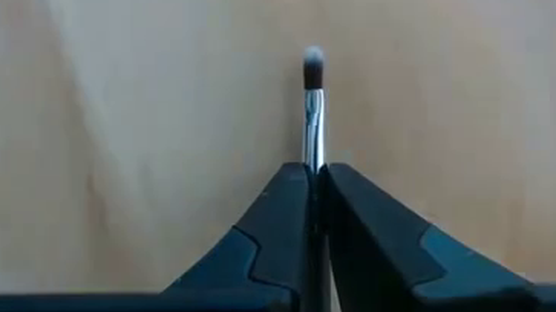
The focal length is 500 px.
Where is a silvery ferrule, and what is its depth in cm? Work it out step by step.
Pixel: (313, 130)
Opposite edges: (313, 90), (313, 173)
Size in the image = 173 - 90 = 83 px
True size ≈ 1.8 cm
Distance = focal length * true size / size in the image = 500 * 1.8 / 83 = 10.8 cm
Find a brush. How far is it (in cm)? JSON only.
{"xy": [313, 94], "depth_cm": 10.8}
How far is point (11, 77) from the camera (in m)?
0.113
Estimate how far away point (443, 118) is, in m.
0.110
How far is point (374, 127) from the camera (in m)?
0.111
